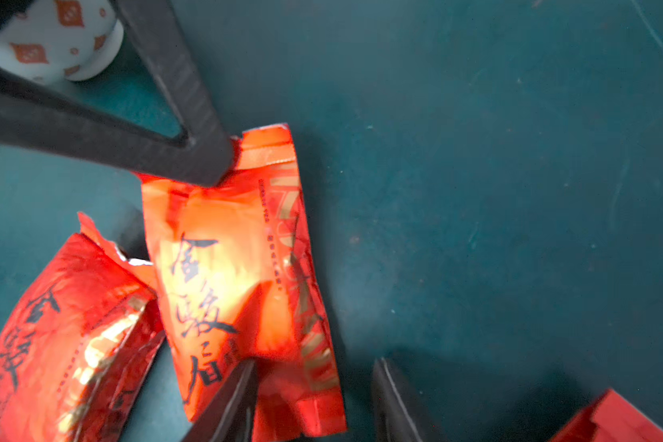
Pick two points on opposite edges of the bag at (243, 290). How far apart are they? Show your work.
Actual size ≈ 5.2 cm
Opposite edges: (160, 307), (314, 277)
Apparent size = sqrt((314 - 160)^2 + (307 - 277)^2) = 157 px
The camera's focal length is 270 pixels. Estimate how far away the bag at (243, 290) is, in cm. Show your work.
Distance = focal length * actual size / apparent size = 270 * 5.2 / 157 = 8.9 cm
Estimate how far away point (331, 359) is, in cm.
9.4
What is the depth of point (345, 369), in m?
0.104
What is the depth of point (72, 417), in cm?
9.2
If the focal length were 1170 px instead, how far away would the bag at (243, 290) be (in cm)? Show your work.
Distance = focal length * actual size / apparent size = 1170 * 5.2 / 157 = 38.8 cm
